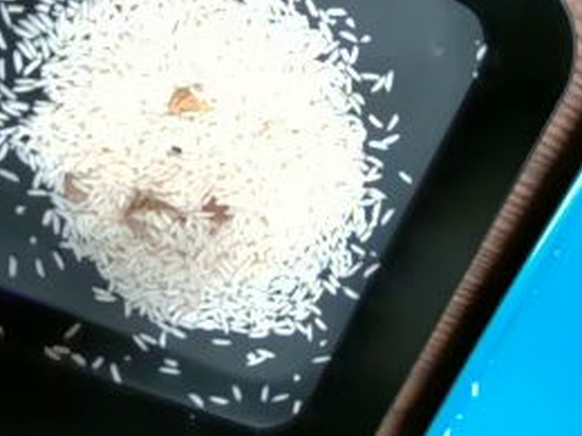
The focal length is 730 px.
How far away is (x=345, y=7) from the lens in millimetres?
228

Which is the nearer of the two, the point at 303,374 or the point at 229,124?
the point at 229,124

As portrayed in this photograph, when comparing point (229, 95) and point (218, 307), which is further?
point (218, 307)

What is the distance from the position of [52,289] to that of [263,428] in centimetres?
9.0

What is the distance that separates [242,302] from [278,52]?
0.278 feet

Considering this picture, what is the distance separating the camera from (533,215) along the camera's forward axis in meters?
0.258

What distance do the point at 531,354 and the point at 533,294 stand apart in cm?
2.5

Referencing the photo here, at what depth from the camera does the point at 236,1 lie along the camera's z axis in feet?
0.727

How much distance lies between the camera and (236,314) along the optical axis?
0.251 m

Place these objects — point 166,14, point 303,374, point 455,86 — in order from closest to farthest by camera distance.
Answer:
1. point 166,14
2. point 455,86
3. point 303,374

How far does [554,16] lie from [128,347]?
171 millimetres

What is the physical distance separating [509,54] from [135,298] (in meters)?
0.146

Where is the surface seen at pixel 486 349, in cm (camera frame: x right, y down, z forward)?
(7.1, 4.8, 26.1)

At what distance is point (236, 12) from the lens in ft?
0.729

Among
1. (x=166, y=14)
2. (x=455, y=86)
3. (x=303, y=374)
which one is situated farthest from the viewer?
(x=303, y=374)

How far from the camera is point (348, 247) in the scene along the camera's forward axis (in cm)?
25.0

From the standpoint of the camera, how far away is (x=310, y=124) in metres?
0.233

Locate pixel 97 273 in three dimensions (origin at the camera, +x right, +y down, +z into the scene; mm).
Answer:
(-64, 18, 240)

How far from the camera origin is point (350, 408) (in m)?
0.250

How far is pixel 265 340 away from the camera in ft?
0.843

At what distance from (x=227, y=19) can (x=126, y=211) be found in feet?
0.222

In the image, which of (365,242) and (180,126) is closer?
(180,126)

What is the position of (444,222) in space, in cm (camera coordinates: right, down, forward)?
(5.0, 0.1, 23.8)
